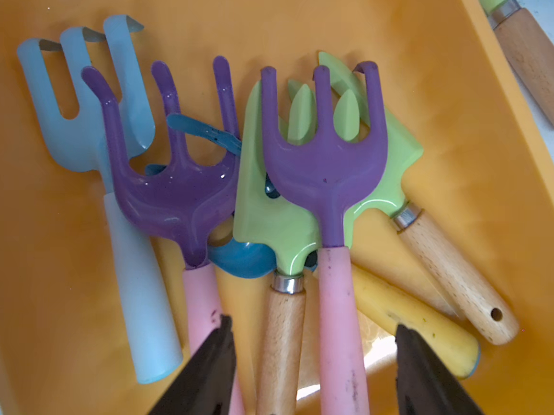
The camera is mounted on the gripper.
Do you know how far the fingertips are from the wooden handle at [541, 68]? I need it in centimetres. Digits only.
=> 20.9
